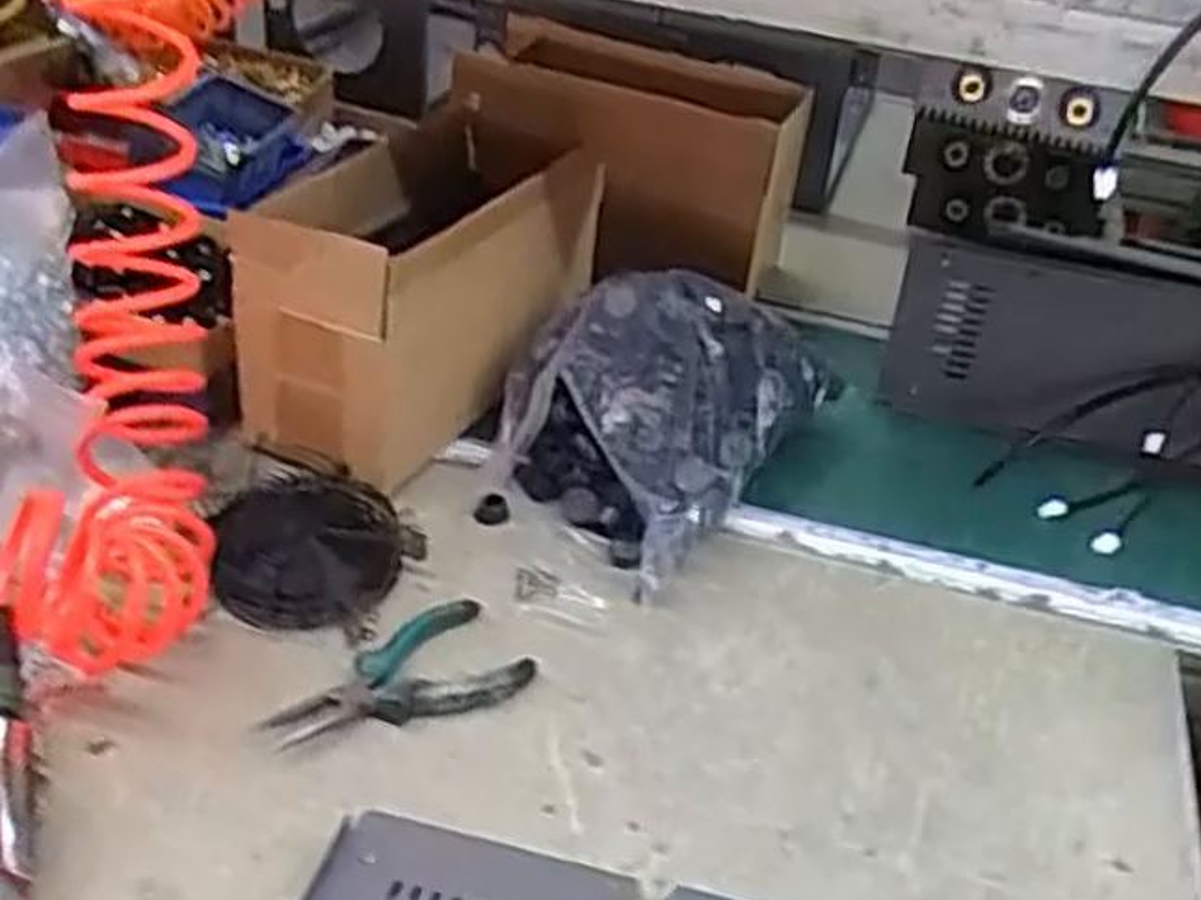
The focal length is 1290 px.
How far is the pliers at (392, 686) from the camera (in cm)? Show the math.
Opposite edges: (257, 730), (476, 620)
Real span across the line of sight: about 14.4 cm
Apparent span = sqrt((476 - 257)^2 + (730 - 620)^2) = 245 px
Distance = focal length * real span / apparent span = 1290 * 14.4 / 245 = 75.8 cm
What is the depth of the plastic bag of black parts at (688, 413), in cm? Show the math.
Opposite edges: (751, 299), (554, 514)
Real span across the line of sight: about 21.2 cm
Apparent span = sqrt((751 - 554)^2 + (514 - 299)^2) = 292 px
Distance = focal length * real span / apparent span = 1290 * 21.2 / 292 = 93.7 cm
